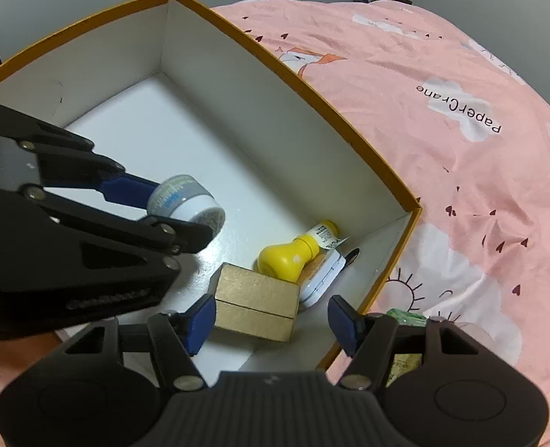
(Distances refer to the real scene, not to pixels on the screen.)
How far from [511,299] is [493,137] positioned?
0.962 ft

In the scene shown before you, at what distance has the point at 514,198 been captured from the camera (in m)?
0.312

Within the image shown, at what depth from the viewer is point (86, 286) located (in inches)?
2.45

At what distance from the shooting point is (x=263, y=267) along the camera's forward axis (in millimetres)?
233

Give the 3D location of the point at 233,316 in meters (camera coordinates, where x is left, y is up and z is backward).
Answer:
(0.027, -0.060, -0.178)

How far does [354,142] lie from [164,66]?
0.235 m

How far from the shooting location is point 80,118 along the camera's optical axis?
0.241m

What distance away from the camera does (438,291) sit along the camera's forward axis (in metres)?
0.238

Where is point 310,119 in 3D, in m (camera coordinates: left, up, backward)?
(-0.026, 0.077, -0.202)

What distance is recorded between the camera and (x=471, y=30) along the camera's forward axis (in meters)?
1.179

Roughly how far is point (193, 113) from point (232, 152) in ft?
0.209

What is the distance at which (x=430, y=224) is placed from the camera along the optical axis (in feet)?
0.841

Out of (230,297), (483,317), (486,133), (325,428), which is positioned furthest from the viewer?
(486,133)

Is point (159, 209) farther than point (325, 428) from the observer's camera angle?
Yes

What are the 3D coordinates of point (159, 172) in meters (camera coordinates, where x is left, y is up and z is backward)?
(0.107, 0.048, -0.250)

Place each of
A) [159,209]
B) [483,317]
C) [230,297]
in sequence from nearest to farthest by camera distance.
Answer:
[159,209] → [230,297] → [483,317]

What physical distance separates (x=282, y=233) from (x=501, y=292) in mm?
238

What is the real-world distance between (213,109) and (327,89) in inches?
6.63

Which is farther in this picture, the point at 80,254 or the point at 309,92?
the point at 309,92

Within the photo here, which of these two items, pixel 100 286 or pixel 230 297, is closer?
pixel 100 286

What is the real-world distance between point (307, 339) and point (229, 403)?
0.138m

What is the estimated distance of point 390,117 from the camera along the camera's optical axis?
0.352 m

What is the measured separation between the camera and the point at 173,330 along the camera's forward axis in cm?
8.2
